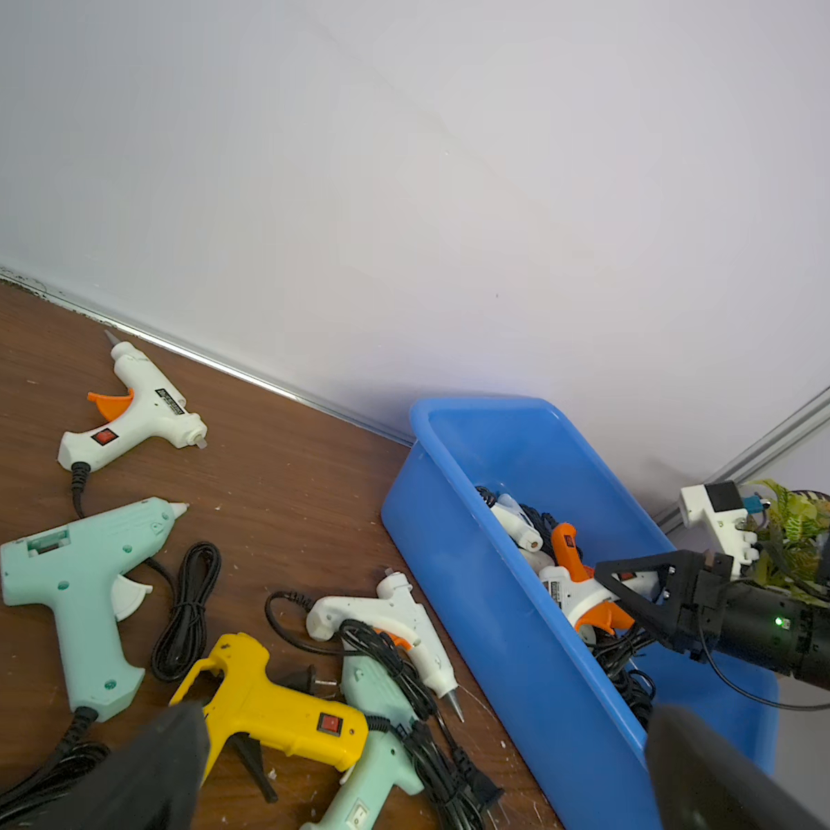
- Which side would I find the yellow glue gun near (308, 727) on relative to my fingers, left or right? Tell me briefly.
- To grasp the yellow glue gun near (308, 727), the jaws have to slide left.
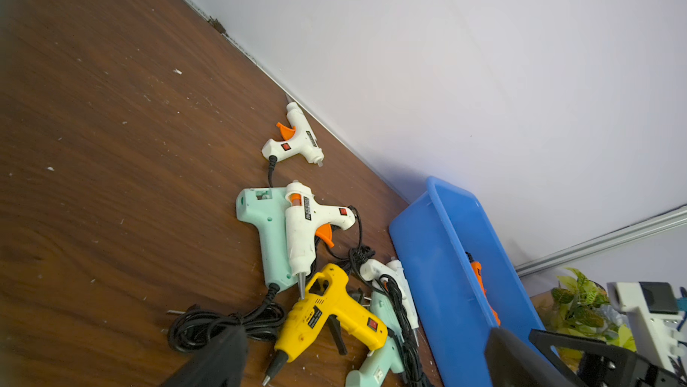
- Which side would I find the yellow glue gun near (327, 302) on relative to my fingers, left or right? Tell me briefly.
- To grasp the yellow glue gun near (327, 302), the jaws have to slide left.
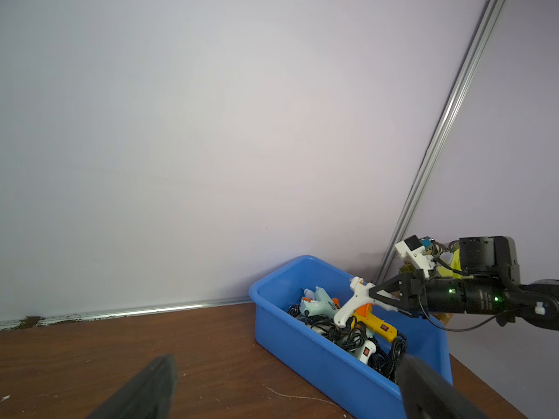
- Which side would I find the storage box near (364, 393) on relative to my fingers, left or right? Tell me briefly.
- To grasp the storage box near (364, 393), the jaws have to slide right.
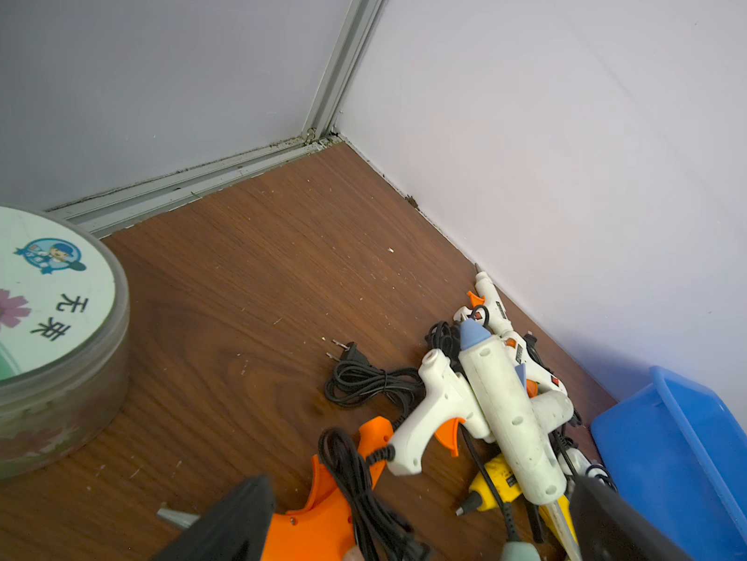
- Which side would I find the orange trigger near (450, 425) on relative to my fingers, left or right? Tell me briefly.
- To grasp the orange trigger near (450, 425), the jaws have to slide right.
